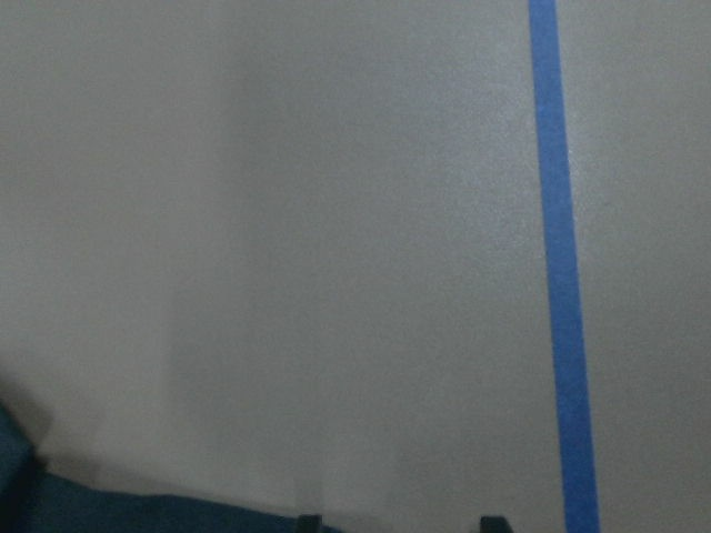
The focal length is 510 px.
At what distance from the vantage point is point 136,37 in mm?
233

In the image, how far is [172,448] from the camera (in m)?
0.185

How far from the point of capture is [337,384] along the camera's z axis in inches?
7.11

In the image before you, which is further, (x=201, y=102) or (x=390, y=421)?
(x=201, y=102)

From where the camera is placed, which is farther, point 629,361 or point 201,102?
point 201,102

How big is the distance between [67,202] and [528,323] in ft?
0.629

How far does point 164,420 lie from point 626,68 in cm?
21.6

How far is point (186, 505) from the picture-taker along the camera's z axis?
17.4 centimetres

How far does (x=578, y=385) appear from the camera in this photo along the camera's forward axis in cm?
16.8

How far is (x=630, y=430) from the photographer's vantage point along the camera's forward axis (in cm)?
16.2

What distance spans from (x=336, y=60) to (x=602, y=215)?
0.399ft

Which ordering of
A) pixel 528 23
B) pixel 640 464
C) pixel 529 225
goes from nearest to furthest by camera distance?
pixel 640 464 < pixel 529 225 < pixel 528 23

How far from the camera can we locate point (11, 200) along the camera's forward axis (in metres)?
0.222

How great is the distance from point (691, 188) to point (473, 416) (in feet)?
0.360

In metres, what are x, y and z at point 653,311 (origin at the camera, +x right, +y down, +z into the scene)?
(0.098, 0.015, 0.170)

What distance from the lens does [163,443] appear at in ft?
0.609

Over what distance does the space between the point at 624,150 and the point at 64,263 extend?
0.727ft

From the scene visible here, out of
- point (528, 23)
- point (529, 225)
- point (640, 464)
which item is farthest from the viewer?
point (528, 23)

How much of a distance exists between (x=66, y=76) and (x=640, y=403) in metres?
0.268

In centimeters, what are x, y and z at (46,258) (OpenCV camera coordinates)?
(-12.9, -0.3, 21.3)

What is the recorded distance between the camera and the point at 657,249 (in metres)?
0.175

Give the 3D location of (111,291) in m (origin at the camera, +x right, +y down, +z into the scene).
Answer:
(-0.097, 0.011, 0.204)

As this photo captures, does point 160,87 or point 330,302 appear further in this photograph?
point 160,87
